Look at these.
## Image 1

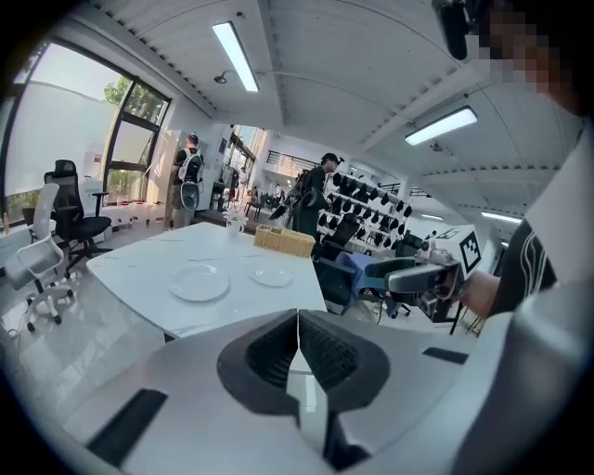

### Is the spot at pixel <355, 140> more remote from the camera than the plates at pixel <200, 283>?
Yes

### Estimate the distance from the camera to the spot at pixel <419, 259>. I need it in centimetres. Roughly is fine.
21 centimetres

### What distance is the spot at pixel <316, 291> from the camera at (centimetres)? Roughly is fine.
47 centimetres

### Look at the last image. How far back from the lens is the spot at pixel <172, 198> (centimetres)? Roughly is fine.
196 centimetres

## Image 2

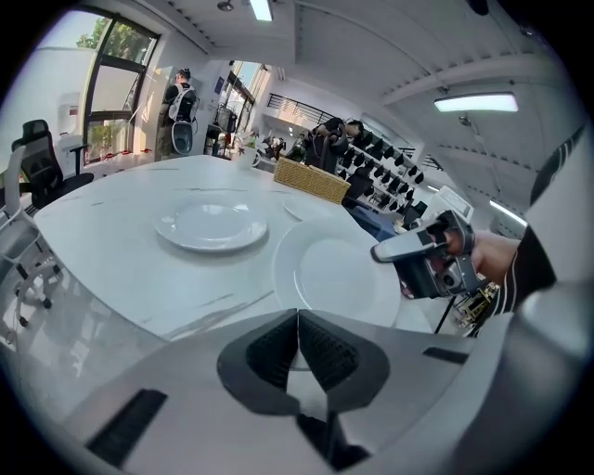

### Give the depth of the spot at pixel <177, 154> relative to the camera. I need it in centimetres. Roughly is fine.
157 centimetres

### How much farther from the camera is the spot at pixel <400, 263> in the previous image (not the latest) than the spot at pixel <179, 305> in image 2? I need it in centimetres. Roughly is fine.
13 centimetres

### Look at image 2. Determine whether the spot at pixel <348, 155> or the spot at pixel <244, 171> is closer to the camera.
The spot at pixel <244, 171>

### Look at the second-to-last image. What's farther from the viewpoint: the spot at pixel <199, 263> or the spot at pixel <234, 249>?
The spot at pixel <234, 249>

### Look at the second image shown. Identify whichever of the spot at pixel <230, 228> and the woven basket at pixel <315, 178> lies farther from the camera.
The woven basket at pixel <315, 178>

